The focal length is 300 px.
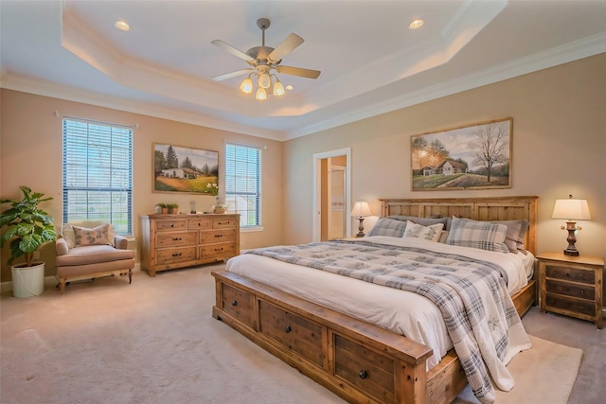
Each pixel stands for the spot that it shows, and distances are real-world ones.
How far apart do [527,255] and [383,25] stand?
117 inches

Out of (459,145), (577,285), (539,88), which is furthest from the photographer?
(459,145)

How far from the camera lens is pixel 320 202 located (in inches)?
250

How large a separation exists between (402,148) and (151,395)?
434cm

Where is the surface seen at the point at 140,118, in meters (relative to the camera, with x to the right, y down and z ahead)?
(-2.75, -1.41, 5.02)

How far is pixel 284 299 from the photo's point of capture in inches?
88.2

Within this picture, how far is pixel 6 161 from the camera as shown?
393 centimetres

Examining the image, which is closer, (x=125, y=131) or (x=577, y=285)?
(x=577, y=285)

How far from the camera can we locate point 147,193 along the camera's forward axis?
5113 mm

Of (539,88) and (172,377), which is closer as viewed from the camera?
(172,377)

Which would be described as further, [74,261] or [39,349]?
[74,261]

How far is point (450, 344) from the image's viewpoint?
1.78m

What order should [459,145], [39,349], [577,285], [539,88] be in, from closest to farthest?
[39,349]
[577,285]
[539,88]
[459,145]

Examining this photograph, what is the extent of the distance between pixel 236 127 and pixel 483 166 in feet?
14.8

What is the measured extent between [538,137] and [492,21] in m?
1.51

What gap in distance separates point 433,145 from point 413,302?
128 inches

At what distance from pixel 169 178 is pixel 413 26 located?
440 centimetres

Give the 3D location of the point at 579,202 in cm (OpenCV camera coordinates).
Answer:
(280, 0, 300)

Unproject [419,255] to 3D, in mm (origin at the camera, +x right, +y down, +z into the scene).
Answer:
(1131, 522, 2871)

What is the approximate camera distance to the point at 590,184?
122 inches

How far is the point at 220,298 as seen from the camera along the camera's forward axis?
117 inches

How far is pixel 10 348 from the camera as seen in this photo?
2414mm

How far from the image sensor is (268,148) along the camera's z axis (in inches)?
268
